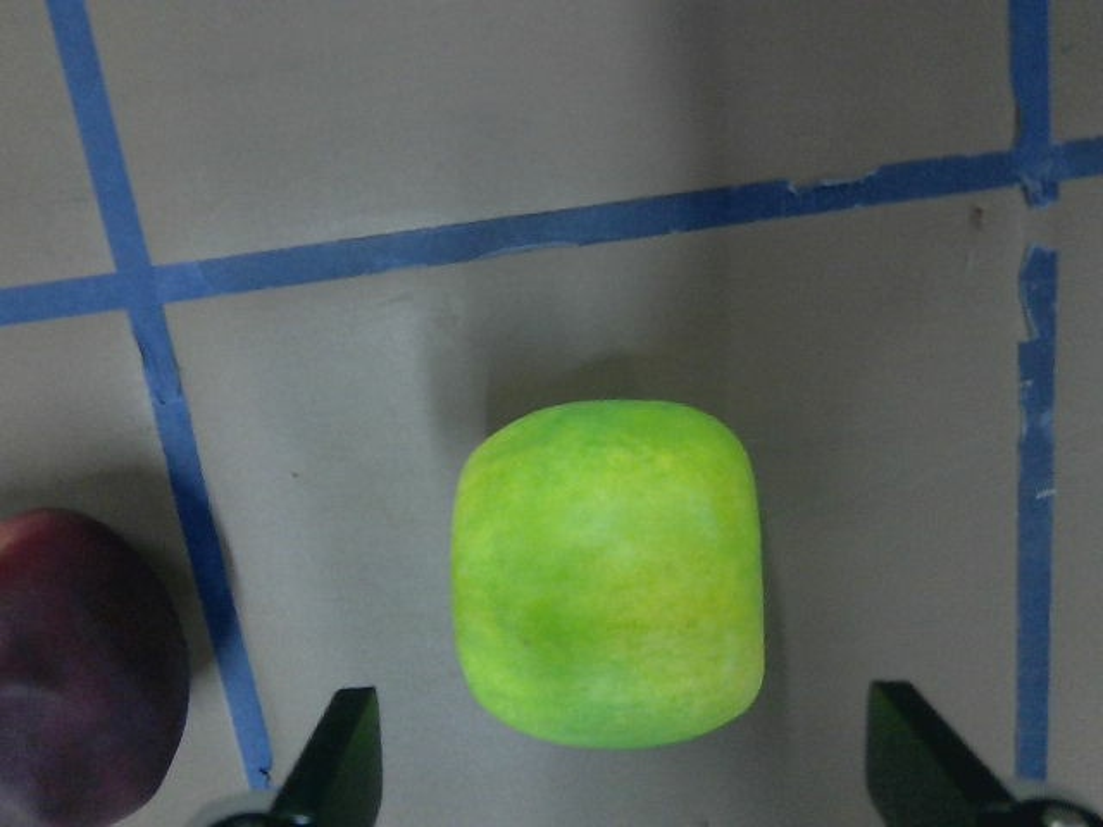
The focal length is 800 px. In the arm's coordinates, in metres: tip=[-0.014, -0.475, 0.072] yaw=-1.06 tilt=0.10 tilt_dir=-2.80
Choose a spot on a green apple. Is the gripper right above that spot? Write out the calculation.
Green apple: at (607, 572)
Where the gripper would land: (618, 701)
Error right in the image ≈ -0.001 m
Error up in the image ≈ 0.026 m
Image right, in the arm's axes = (cos(yaw), sin(yaw)) = (cos(-1.06), sin(-1.06)) = (0.489, -0.872)
Image up, in the arm's axes = (-sin(yaw), cos(yaw)) = (0.872, 0.489)
Move = error right × image right + error up × image up = -0.001 × (0.489, -0.872) + 0.026 × (0.872, 0.489) = (0.022, 0.014) m
New position = tip + move = (-0.014, -0.475) + (0.022, 0.014) = (0.008, -0.461) m
Distance to move = √(0.022² + 0.014²) = 0.026 m
Lined up (within 0.02 m)? 0.026 ≥ 0.02, so no
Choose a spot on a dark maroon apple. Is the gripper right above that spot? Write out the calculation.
Dark maroon apple: at (76, 664)
Where the gripper would land: (618, 701)
Error right in the image ≈ -0.126 m
Error up in the image ≈ -0.005 m, ignoring height (the point only appears above the landing spot because of the viewpoint)
Image right, in the arm's axes = (cos(yaw), sin(yaw)) = (cos(-1.06), sin(-1.06)) = (0.489, -0.872)
Image up, in the arm's axes = (-sin(yaw), cos(yaw)) = (0.872, 0.489)
Move = error right × image right + error up × image up = -0.126 × (0.489, -0.872) + (-0.005) × (0.872, 0.489) = (-0.066, 0.107) m
New position = tip + move = (-0.014, -0.475) + (-0.066, 0.107) = (-0.080, -0.368) m
Distance to move = √((-0.066)² + 0.107²) = 0.126 m
Lined up (within 0.02 m)? 0.126 ≥ 0.02, so no
